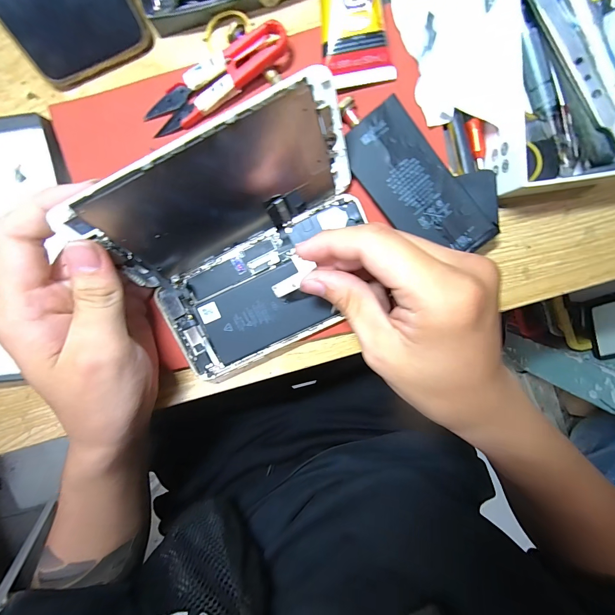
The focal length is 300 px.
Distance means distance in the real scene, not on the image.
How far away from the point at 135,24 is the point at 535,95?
0.256 meters

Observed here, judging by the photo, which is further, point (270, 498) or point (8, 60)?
point (270, 498)

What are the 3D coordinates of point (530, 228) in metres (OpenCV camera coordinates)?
(0.155, -0.055, 0.207)

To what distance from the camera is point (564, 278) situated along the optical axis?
0.210 m

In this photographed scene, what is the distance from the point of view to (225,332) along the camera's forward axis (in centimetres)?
21.3

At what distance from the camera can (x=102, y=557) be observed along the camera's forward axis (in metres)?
0.252

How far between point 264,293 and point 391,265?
101 mm

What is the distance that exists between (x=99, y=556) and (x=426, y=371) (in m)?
0.312

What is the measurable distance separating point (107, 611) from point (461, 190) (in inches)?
16.10

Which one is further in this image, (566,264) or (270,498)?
(270,498)

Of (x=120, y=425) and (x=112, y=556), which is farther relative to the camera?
(x=112, y=556)

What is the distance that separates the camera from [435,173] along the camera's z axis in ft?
0.617

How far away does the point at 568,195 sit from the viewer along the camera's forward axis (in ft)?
0.663

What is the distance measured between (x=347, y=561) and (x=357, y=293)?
0.243 metres

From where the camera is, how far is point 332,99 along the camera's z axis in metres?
0.147

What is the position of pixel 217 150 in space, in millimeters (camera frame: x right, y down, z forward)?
(-44, -76, 145)

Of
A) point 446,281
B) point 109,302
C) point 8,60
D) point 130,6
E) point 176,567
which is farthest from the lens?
point 176,567

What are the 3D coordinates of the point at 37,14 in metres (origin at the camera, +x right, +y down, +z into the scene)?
(-0.157, -0.171, 0.174)

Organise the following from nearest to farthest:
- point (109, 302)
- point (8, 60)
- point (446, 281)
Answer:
1. point (446, 281)
2. point (109, 302)
3. point (8, 60)

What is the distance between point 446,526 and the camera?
247mm

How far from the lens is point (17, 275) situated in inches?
5.56

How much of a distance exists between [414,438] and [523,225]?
220 mm

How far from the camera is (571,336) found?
559 mm
